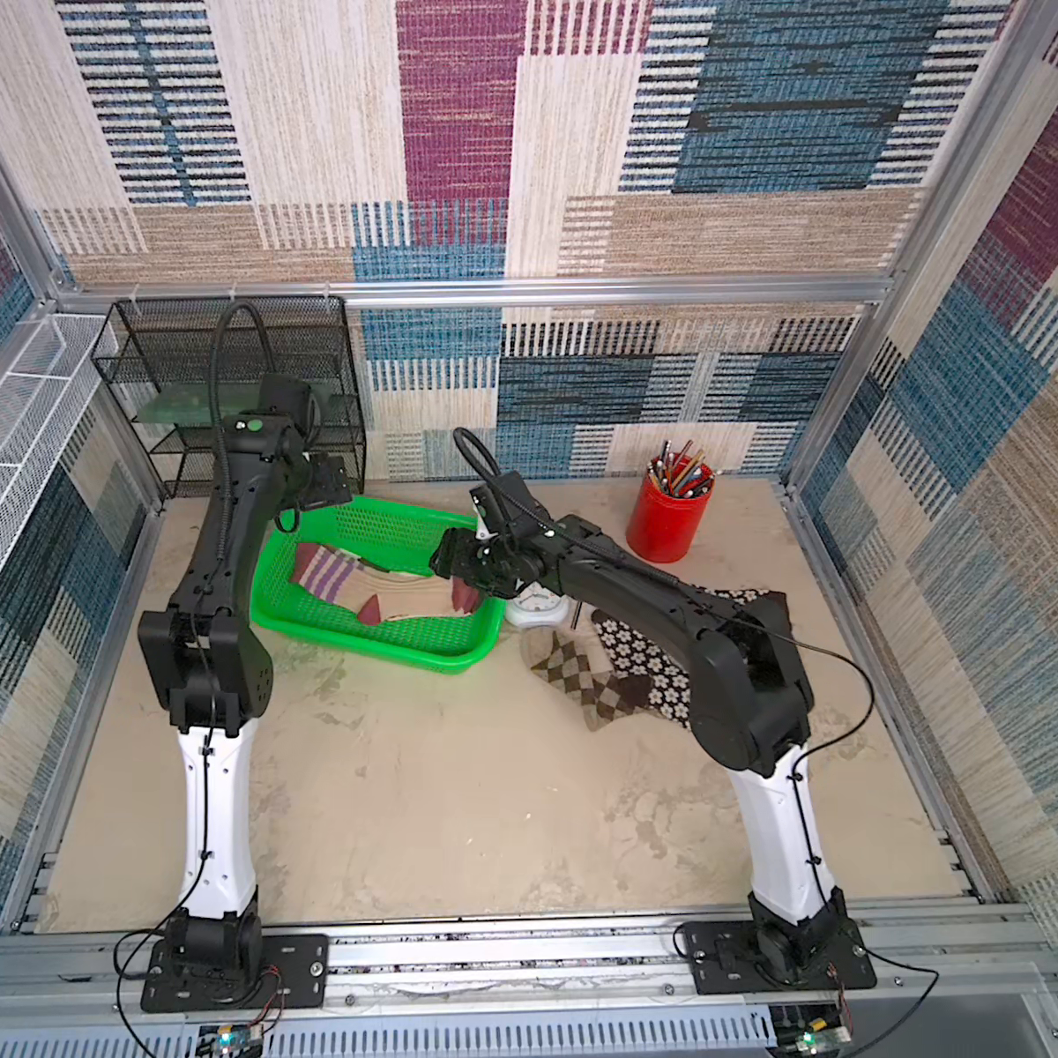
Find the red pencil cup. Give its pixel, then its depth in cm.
(666, 513), 103.6 cm
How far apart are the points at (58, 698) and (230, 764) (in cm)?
49.2
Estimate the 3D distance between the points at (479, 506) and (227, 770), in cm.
38.5
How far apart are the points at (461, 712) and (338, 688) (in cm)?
18.4
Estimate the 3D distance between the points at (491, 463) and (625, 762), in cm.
43.8
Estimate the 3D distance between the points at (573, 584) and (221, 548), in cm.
34.5
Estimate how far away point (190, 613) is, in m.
0.590
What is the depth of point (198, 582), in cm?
60.3
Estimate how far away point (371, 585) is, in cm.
104.0
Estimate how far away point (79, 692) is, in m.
1.019
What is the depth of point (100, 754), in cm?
93.1
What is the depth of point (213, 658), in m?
0.579
